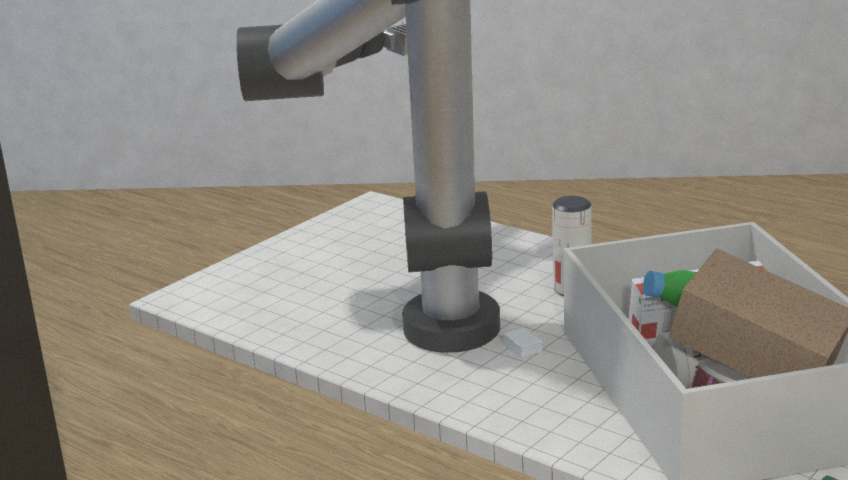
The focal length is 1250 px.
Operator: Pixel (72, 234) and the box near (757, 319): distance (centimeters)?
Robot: 320 cm
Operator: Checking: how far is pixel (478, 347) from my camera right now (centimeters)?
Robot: 161 cm
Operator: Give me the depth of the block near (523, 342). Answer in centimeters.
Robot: 159 cm
